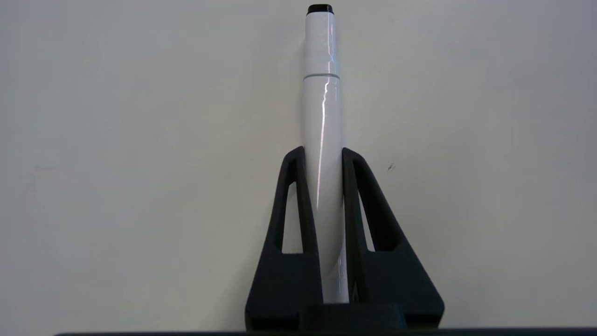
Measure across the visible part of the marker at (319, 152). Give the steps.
True span ≈ 1.4 cm
Edge pixels: (305, 153), (341, 152)
Span in pixels = √((341 − 305)² + (153 − 152)²) = 36 px
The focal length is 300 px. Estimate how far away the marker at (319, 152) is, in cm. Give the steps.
Depth = focal length × true span / span in pixels = 300 × 1.4 / 36 = 11.7 cm
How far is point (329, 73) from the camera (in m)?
0.123
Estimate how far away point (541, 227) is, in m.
0.128
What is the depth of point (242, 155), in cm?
13.8
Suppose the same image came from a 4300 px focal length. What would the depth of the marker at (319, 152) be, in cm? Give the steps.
Depth = focal length × true span / span in pixels = 4300 × 1.4 / 36 = 167.2 cm
